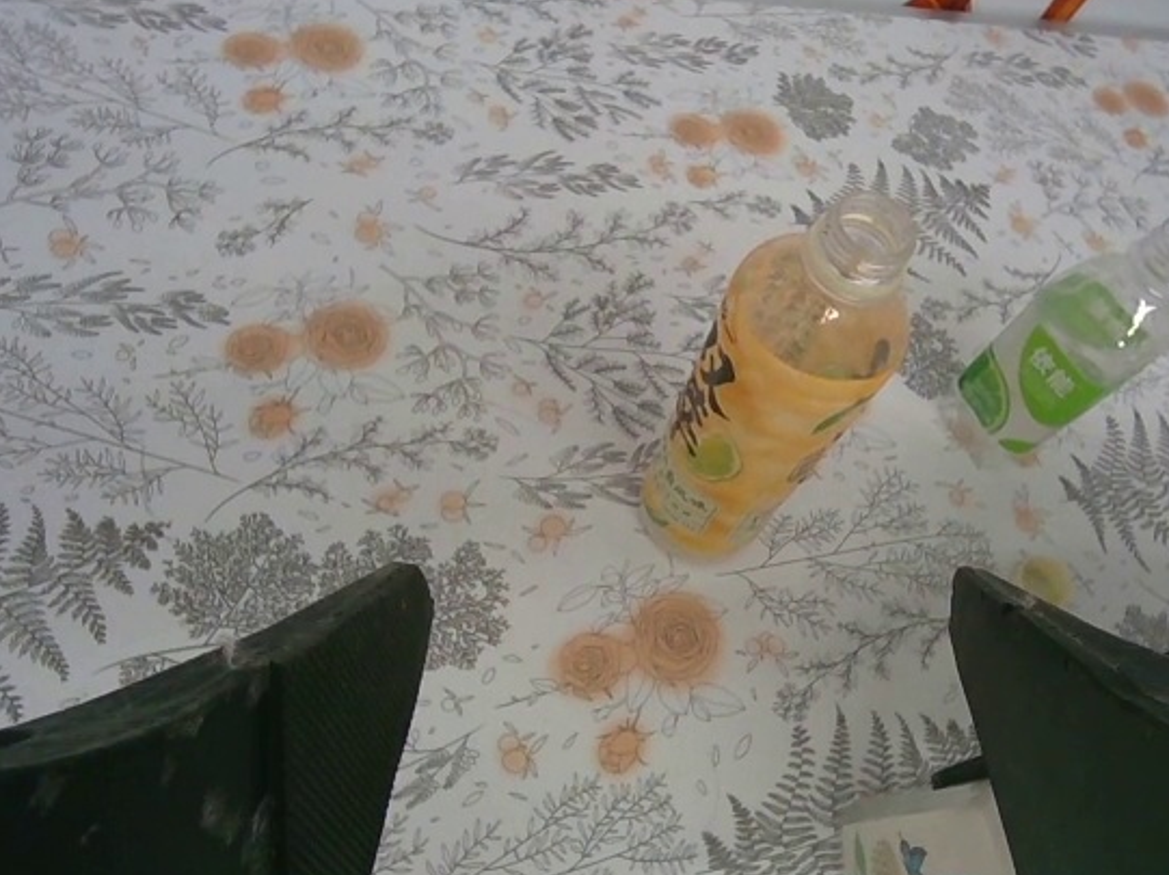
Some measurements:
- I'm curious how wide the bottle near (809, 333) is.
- 5.7cm
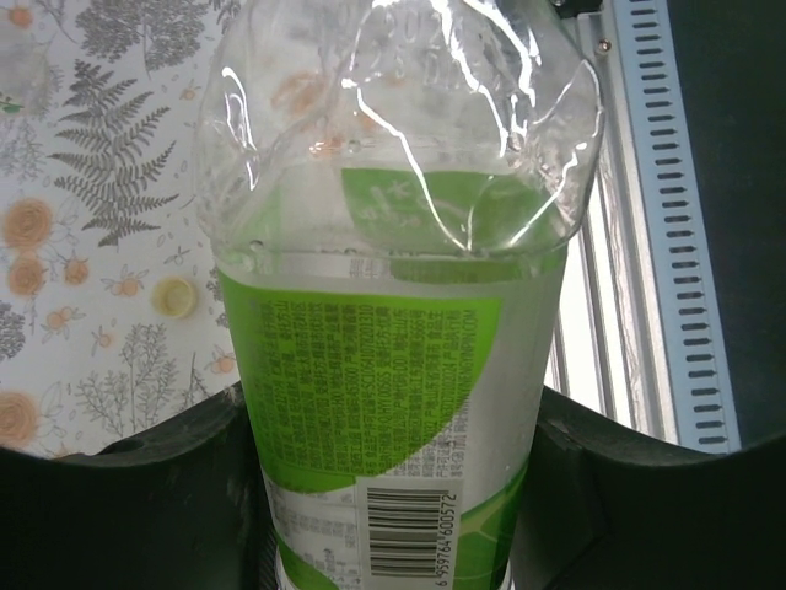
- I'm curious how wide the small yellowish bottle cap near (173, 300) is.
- 3.3cm
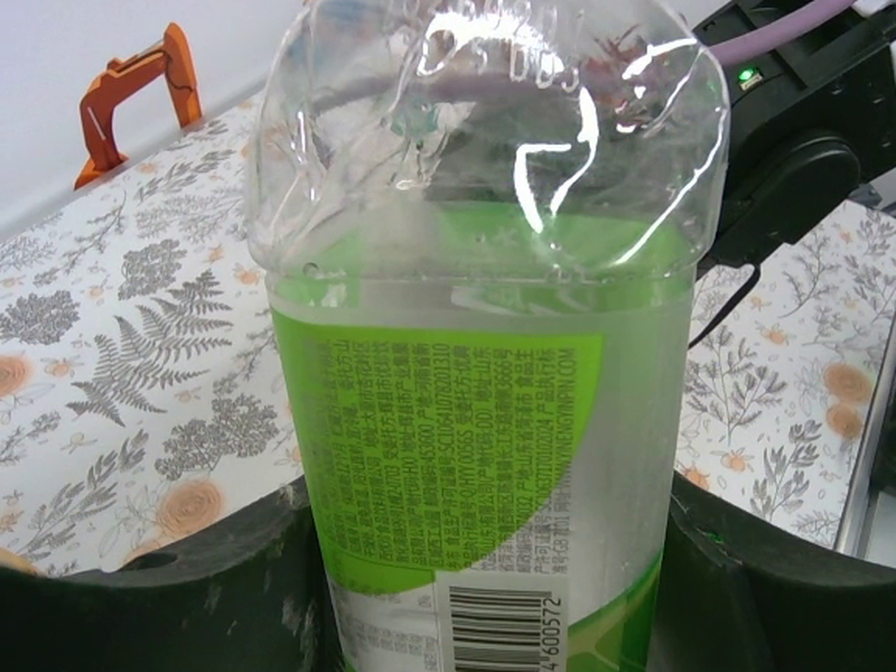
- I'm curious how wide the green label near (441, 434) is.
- 3.4cm
